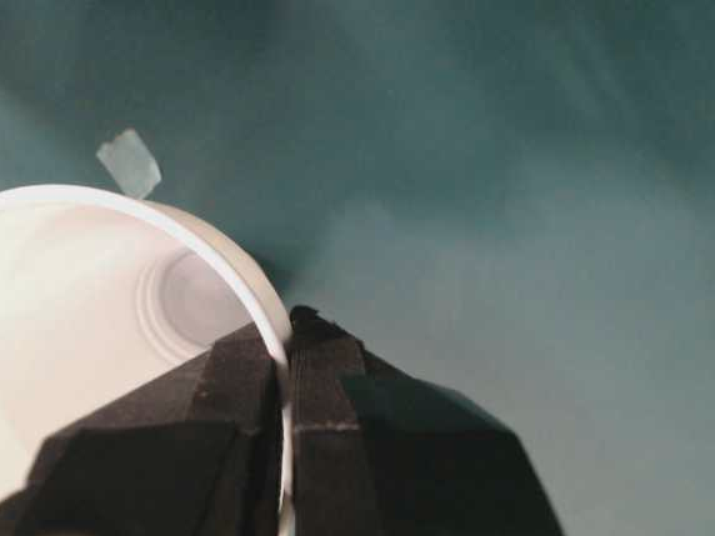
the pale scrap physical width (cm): 1.6
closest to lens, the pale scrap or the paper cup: paper cup
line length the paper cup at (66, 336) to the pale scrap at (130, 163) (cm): 5.8
